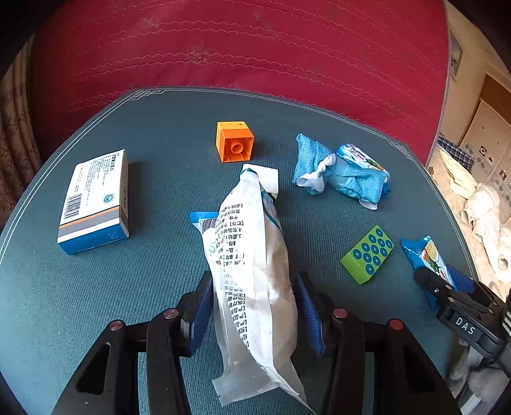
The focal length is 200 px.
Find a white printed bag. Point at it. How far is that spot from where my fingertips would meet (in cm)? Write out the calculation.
Where the fingertips would meet: at (256, 277), depth ≈ 13.1 cm
White printed bag: at (252, 271), depth ≈ 9.2 cm
Ahead = object depth - fingertip depth = 9.2 - 13.1 = -3.9 cm
Right of the fingertips ≈ -0.2 cm
Down from the fingertips ≈ -1.3 cm
Distance = sqrt(ahead^2 + right^2 + down^2) = sqrt((-3.9)^2 + (-0.2)^2 + (-1.3)^2) = 4.1 cm
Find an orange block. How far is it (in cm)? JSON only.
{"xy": [235, 142], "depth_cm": 18.8}
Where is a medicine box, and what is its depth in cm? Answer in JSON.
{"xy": [96, 201], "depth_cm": 12.0}
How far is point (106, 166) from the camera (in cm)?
14.3
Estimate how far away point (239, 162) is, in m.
0.208
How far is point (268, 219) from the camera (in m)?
0.103
